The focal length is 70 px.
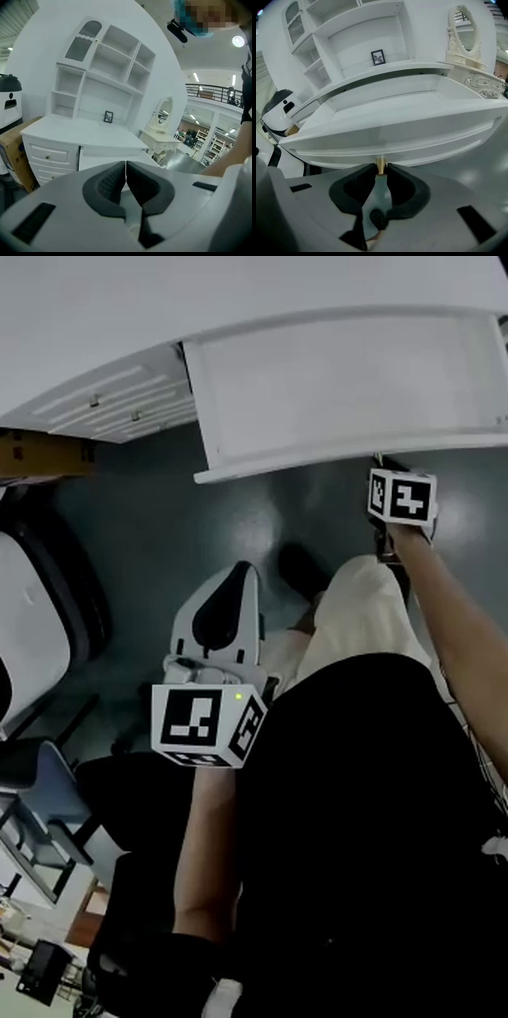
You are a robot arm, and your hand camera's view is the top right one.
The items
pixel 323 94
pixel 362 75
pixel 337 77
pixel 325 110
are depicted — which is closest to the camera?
pixel 362 75

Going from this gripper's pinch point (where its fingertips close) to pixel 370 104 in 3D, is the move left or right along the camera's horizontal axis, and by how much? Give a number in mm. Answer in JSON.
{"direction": "left", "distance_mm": 45}

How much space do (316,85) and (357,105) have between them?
2.473ft

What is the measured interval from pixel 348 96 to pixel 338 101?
68 millimetres

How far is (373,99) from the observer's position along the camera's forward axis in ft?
1.16

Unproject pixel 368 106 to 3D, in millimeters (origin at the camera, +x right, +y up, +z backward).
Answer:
(-64, 90, -335)

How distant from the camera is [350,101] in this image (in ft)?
1.17

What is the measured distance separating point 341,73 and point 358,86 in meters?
0.64

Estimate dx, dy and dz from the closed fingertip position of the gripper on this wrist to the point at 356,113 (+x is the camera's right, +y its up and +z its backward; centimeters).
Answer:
(-10.7, 10.9, -21.6)

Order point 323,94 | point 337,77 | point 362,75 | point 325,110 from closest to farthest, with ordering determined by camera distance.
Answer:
point 362,75 < point 323,94 < point 325,110 < point 337,77

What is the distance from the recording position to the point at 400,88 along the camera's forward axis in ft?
1.03

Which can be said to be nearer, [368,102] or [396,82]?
[396,82]

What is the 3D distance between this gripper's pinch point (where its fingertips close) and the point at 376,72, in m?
0.27

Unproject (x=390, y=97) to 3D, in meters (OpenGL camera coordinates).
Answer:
(0.041, 0.137, -0.341)

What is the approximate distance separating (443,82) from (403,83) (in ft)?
0.61

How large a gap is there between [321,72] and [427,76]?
3.614 ft

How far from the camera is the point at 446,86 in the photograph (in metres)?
0.24

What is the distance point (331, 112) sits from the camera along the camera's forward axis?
1.138ft

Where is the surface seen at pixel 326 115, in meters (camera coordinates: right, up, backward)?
(-0.269, 0.052, -0.309)

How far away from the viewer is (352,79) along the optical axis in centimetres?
23.8

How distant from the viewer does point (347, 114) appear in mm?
336

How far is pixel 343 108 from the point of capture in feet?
1.26

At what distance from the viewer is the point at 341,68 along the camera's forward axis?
0.66 meters

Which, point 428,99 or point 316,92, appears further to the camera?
point 316,92

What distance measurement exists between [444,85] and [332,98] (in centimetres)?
54.0

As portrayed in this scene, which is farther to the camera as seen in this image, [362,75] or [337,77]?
[337,77]
